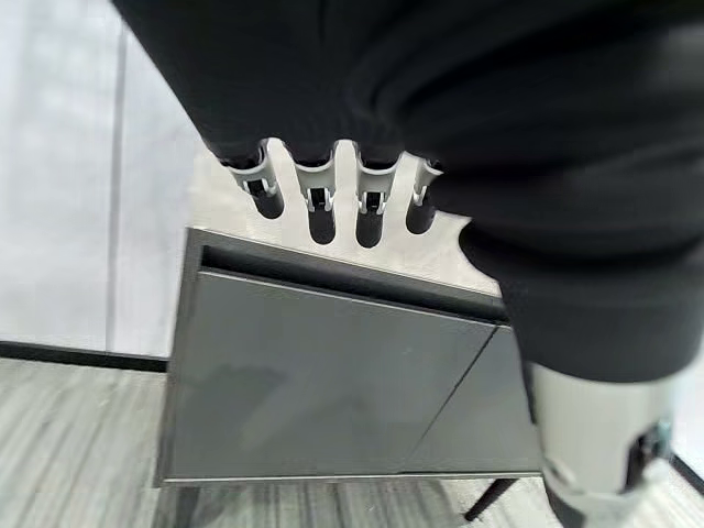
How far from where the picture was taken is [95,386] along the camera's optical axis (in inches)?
31.17

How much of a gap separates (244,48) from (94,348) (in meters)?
1.19

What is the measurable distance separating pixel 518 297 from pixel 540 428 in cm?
5.7

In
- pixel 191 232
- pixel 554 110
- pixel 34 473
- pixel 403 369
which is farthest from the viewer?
pixel 34 473

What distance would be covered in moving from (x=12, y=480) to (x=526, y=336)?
0.86 metres

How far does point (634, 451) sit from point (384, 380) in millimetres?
383

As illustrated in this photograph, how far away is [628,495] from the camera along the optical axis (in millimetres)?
76

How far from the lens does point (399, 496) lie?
796mm

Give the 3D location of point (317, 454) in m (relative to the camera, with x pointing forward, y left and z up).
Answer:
(0.507, 0.058, -0.253)

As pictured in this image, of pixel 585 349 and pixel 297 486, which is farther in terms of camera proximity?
pixel 297 486

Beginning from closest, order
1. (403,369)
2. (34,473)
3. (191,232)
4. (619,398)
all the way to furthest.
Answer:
(619,398) < (191,232) < (403,369) < (34,473)

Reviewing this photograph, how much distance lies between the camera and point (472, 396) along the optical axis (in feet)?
1.60

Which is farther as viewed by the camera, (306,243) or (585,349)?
(306,243)

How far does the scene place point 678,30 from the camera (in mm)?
40

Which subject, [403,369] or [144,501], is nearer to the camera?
[403,369]

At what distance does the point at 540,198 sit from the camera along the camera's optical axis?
0.05 metres

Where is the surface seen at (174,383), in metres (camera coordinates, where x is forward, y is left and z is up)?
(0.395, 0.210, -0.114)

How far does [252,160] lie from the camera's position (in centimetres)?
13.2

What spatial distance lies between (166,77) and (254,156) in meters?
0.06

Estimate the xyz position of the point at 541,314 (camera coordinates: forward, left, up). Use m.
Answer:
(0.061, -0.034, -0.005)

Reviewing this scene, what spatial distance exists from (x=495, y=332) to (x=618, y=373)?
394mm

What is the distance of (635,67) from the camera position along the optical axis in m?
0.04

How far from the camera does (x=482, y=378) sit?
471mm
